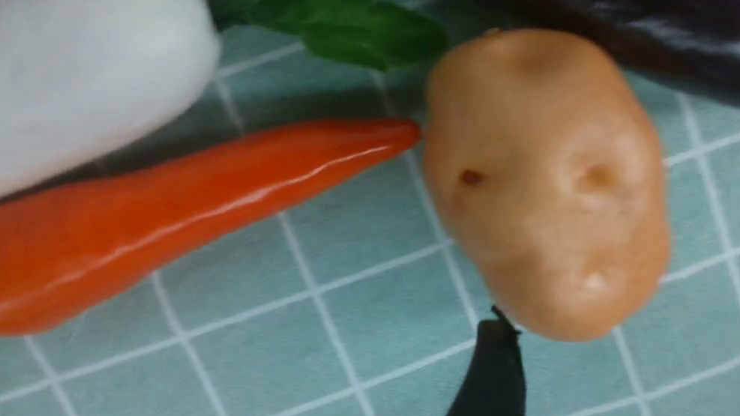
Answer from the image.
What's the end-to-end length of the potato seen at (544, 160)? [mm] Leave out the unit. 87
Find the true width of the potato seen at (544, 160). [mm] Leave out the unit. 61
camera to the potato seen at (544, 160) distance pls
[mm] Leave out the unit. 170
